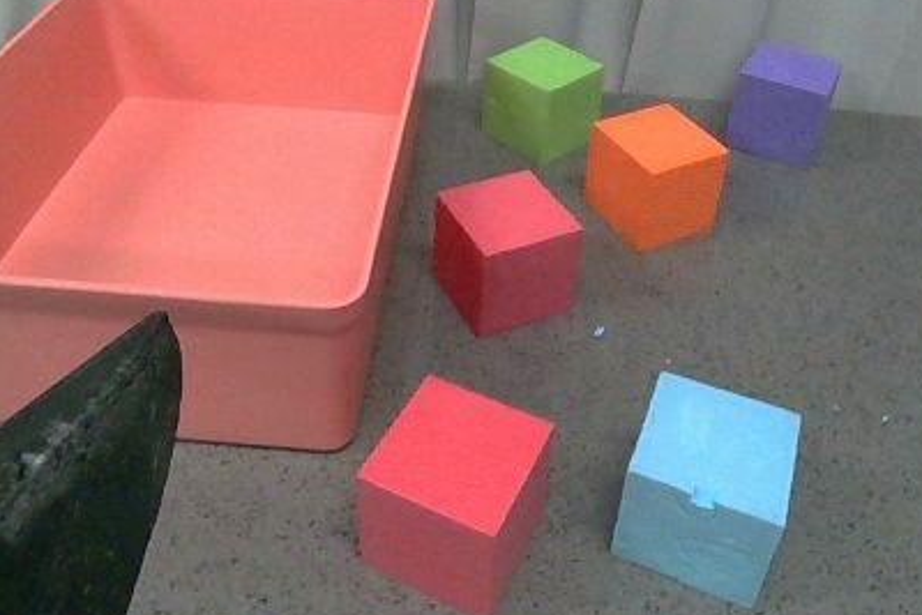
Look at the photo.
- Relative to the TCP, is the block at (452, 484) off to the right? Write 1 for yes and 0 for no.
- 0
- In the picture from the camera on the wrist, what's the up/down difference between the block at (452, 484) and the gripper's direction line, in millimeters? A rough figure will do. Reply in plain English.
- I'd say 206 mm down.
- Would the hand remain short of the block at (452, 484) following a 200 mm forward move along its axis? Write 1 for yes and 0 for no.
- 0
